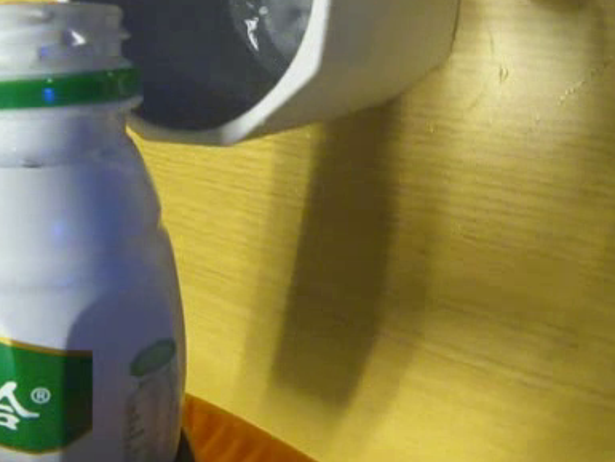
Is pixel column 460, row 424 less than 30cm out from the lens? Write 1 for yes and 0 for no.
1

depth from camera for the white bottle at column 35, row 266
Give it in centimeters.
approx. 6.7cm

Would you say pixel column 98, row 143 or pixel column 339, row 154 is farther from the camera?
pixel column 339, row 154

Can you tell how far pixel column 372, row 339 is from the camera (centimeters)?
approx. 19.1cm

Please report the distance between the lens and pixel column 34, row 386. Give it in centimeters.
approx. 6.9cm

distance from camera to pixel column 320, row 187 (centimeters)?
approx. 18.9cm

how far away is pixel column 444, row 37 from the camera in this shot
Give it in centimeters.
approx. 12.8cm

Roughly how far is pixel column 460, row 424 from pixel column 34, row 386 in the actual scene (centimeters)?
approx. 15.6cm

